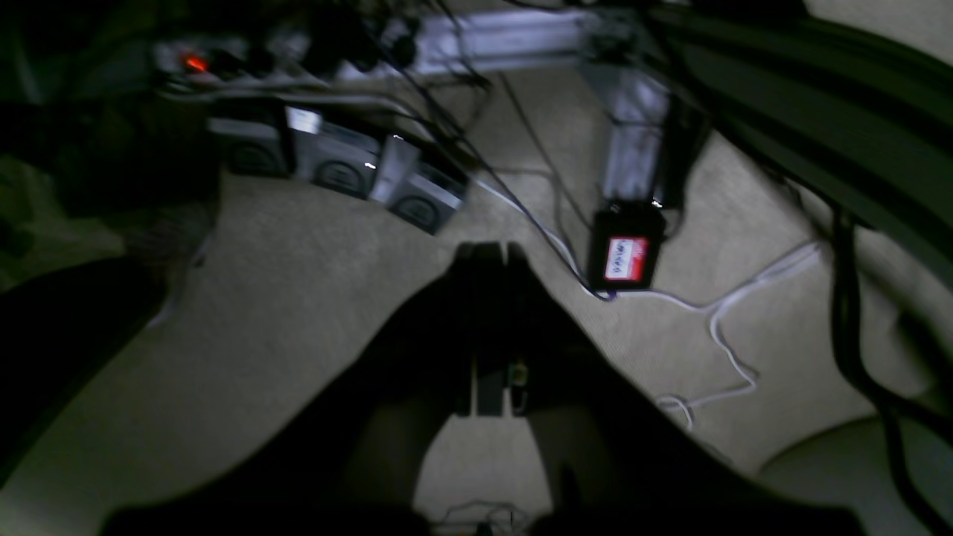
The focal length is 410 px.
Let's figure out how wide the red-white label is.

0.060 meters.

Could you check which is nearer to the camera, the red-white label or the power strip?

The power strip.

